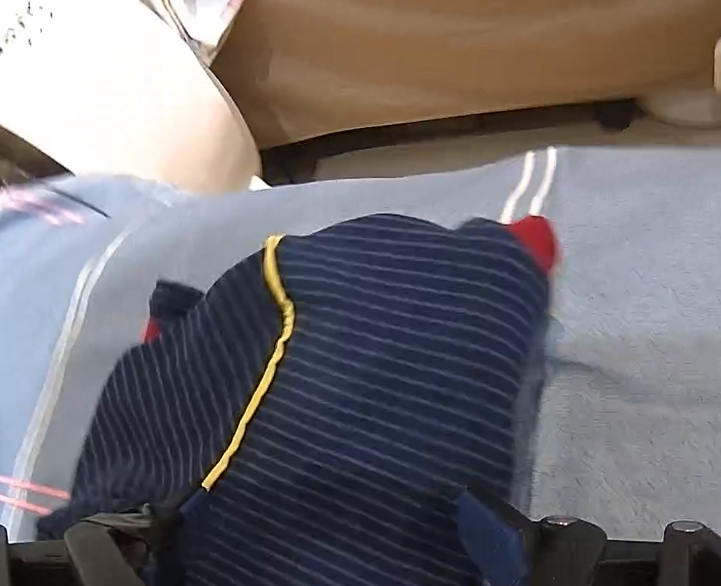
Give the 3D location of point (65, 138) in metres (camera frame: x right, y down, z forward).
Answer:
(-0.378, -0.210, 0.652)

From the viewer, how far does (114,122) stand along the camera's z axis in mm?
713

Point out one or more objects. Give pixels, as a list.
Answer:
- blue blanket (720, 351)

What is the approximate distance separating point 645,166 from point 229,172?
2.561 feet

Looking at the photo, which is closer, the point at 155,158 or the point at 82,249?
the point at 82,249

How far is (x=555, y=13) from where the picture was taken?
725mm

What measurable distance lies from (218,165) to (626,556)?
2.937 feet

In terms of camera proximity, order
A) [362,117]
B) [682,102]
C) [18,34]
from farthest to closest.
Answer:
[362,117] > [682,102] > [18,34]

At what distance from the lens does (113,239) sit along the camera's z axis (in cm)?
39.7

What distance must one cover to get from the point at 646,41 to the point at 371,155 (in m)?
0.599

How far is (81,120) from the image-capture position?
67.3cm

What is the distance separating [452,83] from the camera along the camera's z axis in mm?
911

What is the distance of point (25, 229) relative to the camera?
479 mm

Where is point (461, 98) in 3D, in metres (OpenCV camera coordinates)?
(0.172, -0.337, 0.932)

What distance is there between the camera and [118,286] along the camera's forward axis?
363mm

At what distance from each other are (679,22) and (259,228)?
0.699 meters

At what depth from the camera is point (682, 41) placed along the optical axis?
2.217 ft

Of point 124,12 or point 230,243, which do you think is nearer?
point 230,243
